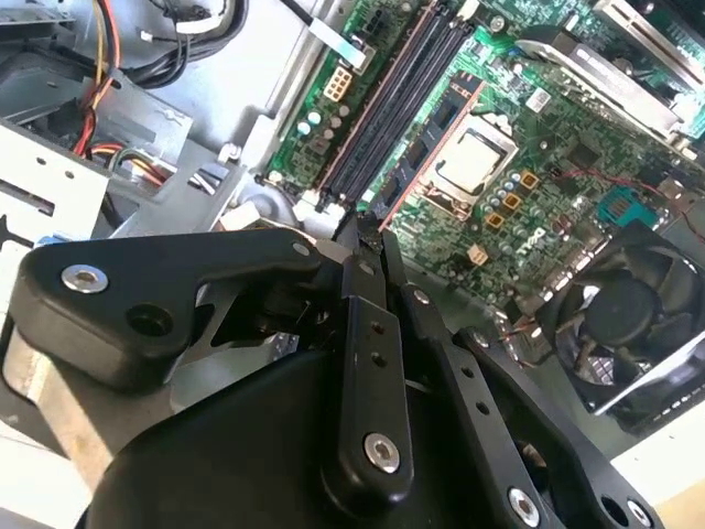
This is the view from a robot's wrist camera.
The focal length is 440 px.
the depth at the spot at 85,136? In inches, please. 8.9
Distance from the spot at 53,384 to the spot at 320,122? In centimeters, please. 25.4
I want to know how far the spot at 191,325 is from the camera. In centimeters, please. 7.3
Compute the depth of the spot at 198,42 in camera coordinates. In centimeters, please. 27.1
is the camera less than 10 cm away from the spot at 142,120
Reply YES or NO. NO
